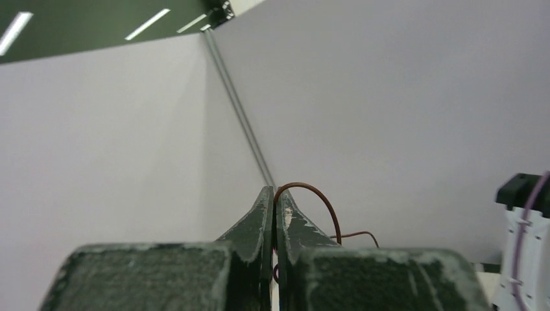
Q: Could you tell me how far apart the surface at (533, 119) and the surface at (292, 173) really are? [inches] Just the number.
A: 27.9
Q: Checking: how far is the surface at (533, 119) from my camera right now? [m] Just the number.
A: 0.656
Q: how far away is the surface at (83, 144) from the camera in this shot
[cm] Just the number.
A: 63.2
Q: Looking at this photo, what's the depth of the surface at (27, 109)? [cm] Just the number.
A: 56.2
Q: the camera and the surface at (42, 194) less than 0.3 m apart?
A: no
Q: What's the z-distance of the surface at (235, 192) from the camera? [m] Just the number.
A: 0.991
